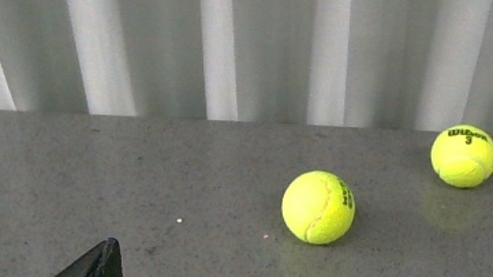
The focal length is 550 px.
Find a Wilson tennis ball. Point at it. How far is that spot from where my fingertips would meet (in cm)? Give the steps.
Where the fingertips would meet: pixel (338, 263), depth ≈ 10.2 cm
Wilson tennis ball: pixel (465, 150), depth ≈ 57.5 cm
Ahead = object depth - fingertip depth = 57.5 - 10.2 = 47.3 cm
Right of the fingertips ≈ 17.5 cm
Down from the fingertips ≈ -1.9 cm
Total distance = sqrt(ahead^2 + right^2 + down^2) = sqrt(47.3^2 + 17.5^2 + (-1.9)^2) = 50.5 cm
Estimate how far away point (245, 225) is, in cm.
52.9
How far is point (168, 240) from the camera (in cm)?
50.6
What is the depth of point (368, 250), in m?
0.51
